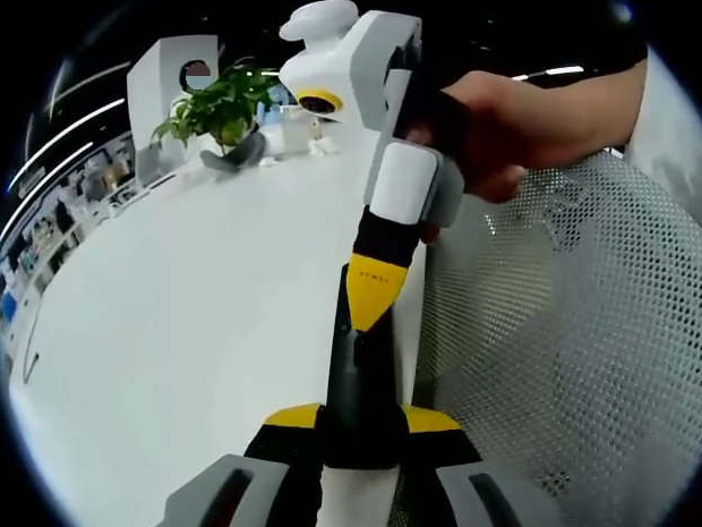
- In this picture, how far from the camera is the white table @ <182, 323>?
- 17.1 centimeters.
- Is point <290, 134> at a shallower depth than point <347, 201>? True or false?
- False.
- Does point <271, 108> fall at a range of less than 20 centimeters from the camera? True or false?
- False.
- Give me the range from the camera to point <287, 332>.
- 16.3 centimeters.
- Give me the range from the camera to the potted green plant @ <222, 108>.
- 45.5 centimeters.
- Work out how far point <223, 342> is from the camera's viewpoint.
- 15.6 centimeters.
- what is distance between the white table @ <182, 323> and the potted green plant @ <222, 108>
- 56.6 centimeters.
